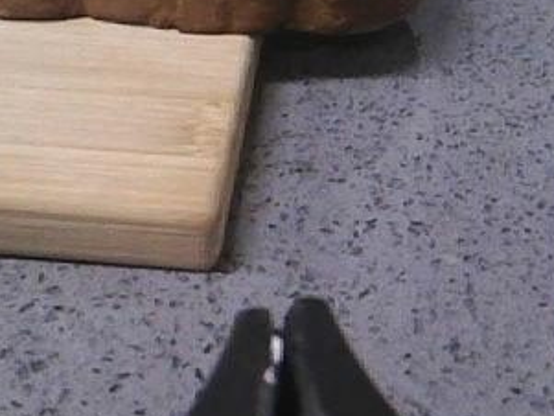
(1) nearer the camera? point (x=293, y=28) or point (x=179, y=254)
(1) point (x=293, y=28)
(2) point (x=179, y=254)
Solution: 2
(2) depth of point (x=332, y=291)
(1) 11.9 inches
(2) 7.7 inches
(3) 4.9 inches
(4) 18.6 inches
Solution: 2
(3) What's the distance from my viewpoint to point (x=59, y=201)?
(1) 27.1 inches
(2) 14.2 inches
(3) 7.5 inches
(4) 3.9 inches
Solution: 3
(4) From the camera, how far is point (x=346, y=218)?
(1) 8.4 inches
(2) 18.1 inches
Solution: 1
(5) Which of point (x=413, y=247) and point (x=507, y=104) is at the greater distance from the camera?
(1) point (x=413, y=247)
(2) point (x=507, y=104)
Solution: 2
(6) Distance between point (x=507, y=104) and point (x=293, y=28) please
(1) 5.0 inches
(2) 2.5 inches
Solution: 2
